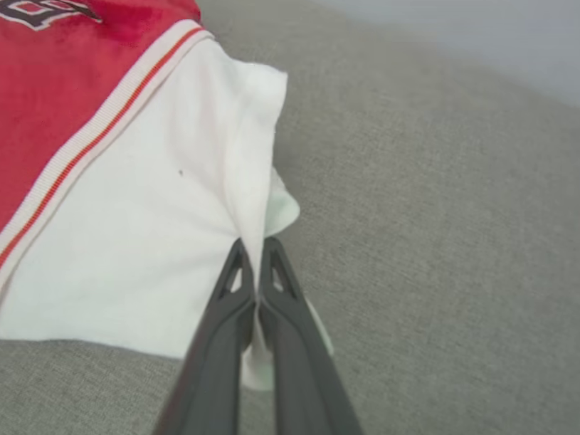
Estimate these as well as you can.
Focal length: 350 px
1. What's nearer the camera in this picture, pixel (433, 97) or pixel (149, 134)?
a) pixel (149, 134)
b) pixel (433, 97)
a
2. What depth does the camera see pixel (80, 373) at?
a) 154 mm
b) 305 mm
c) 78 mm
a
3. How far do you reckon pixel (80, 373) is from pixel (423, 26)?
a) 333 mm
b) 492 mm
b
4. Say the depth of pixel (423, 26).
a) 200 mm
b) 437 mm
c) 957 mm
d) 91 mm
b
